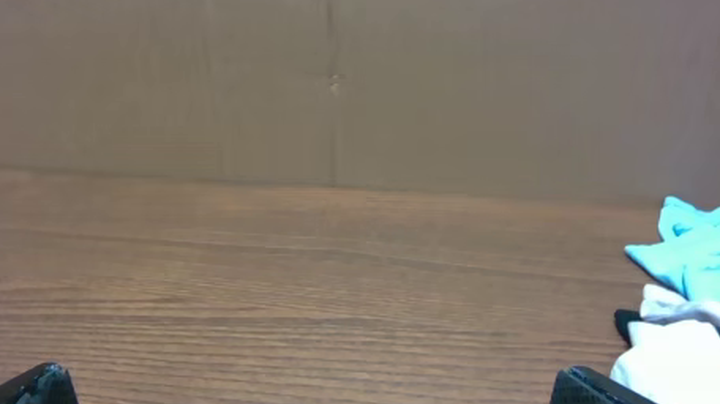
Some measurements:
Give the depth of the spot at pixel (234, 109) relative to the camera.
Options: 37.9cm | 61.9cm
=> 61.9cm
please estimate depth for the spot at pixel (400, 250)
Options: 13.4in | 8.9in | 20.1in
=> 20.1in
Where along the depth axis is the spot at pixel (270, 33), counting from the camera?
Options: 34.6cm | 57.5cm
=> 57.5cm
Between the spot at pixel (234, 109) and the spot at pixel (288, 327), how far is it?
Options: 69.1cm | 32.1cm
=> 32.1cm
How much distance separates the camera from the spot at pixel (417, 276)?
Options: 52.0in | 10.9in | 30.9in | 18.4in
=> 18.4in
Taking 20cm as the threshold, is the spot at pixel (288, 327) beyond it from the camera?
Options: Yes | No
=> Yes
